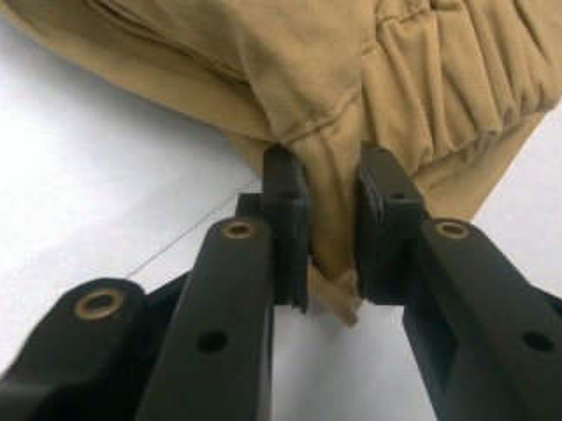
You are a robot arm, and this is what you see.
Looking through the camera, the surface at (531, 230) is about 12 centimeters away.
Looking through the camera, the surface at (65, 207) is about 10 centimeters away.
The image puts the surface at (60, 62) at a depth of 11 centimeters.
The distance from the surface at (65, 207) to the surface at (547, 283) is 14 centimeters.
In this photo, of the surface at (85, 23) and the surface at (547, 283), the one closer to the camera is the surface at (85, 23).
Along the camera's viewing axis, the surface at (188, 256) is 10 centimeters out.
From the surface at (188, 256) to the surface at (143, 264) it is 1 centimeter.
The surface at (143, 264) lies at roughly 10 centimeters from the camera.
